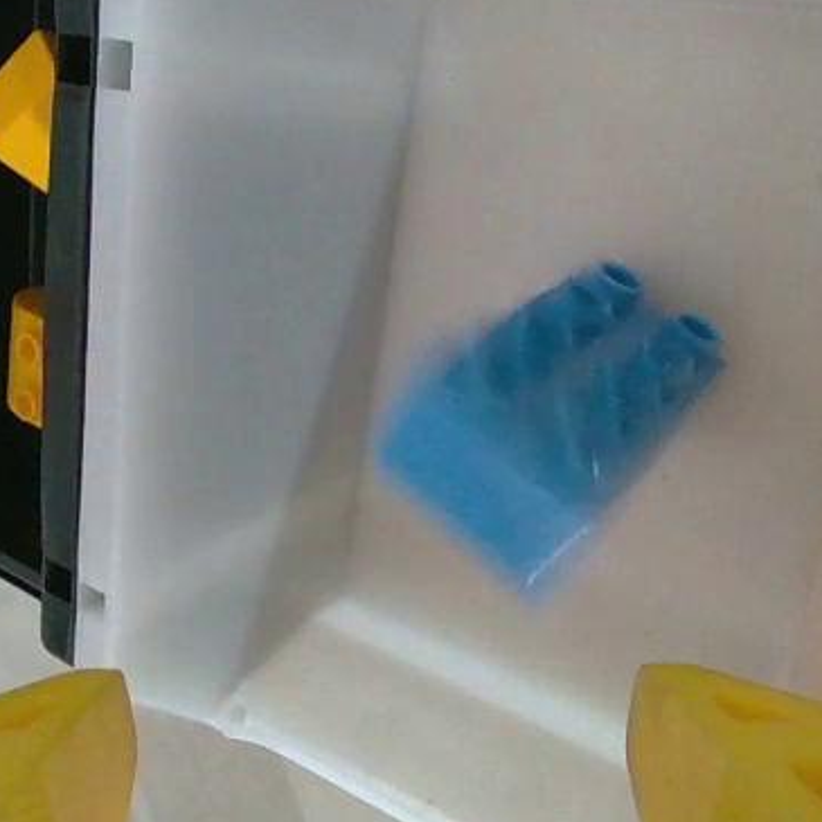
Looking down the gripper's axis, the fingertips are behind the blue brick by 0.04m.
Measured left/right from the fingertips, the blue brick sits 0.02m right.
